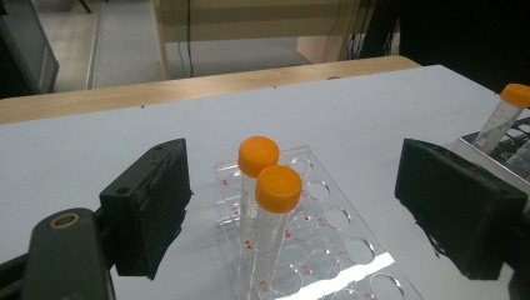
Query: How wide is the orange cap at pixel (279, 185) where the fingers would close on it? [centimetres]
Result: 1.9 cm, roughly.
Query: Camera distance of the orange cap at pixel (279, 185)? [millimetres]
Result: Somewhere near 121 mm.
